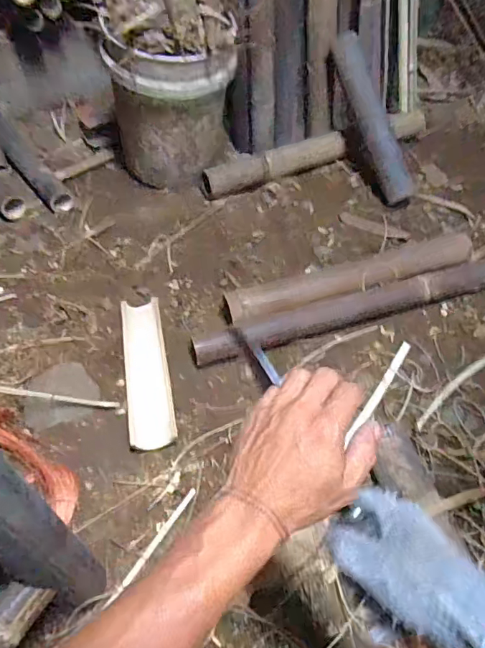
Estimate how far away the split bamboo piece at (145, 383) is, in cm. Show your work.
Endpoints: (136, 306), (154, 451)
Physical size ≈ 28.1 cm
Apparent size = √((154 - 136)² + (451 - 306)²) = 146 px
Focal length ≈ 470 px
Depth = focal length · physical size / apparent size = 470 · 28.1 / 146 = 90.5 cm
